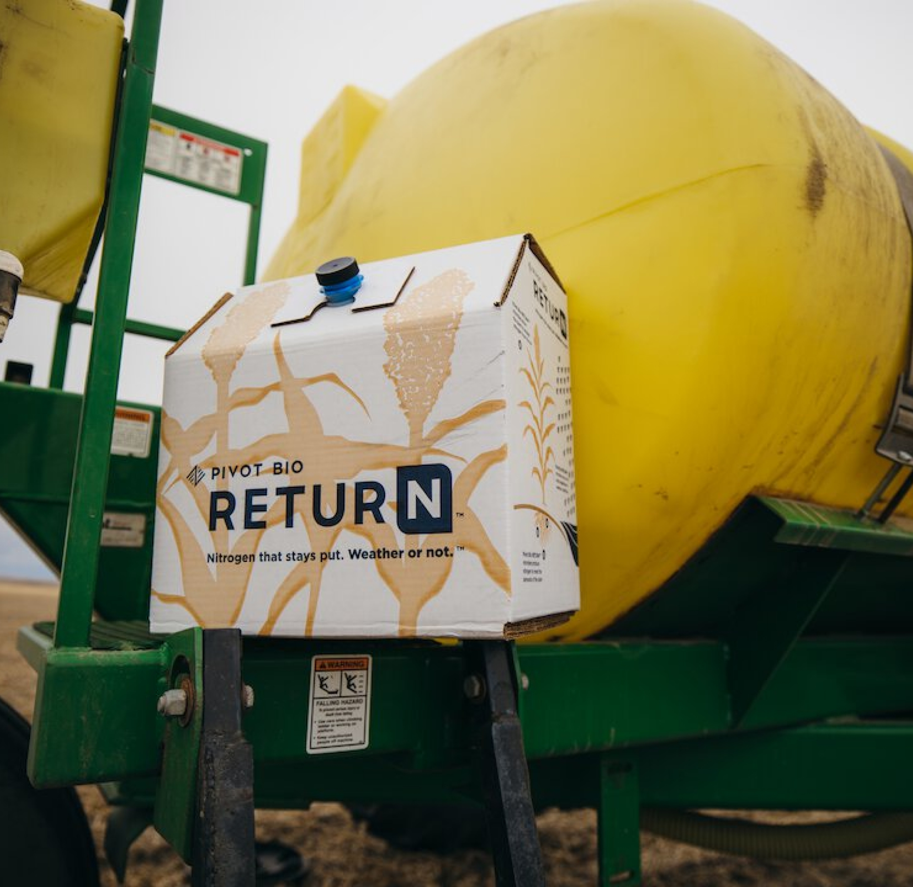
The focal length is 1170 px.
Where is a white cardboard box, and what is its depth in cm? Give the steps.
Position in the image: (372, 454)
Opposite edges: (157, 549), (566, 371)
Size in pixels = √((566 - 157)² + (549 - 371)²) = 446 px
Actual size ≈ 45.9 cm
Depth = focal length × actual size / size in pixels = 1170 × 45.9 / 446 = 120.4 cm
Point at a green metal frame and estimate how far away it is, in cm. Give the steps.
Position in the image: (243, 195)
Opposite edges: (57, 387), (251, 138)
Size in pixels = √((251 - 57)² + (387 - 138)²) = 316 px
Actual size ≈ 58.3 cm
Depth = focal length × actual size / size in pixels = 1170 × 58.3 / 316 = 215.9 cm
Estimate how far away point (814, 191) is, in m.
1.44
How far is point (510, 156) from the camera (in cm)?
151.3
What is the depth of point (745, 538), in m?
1.50
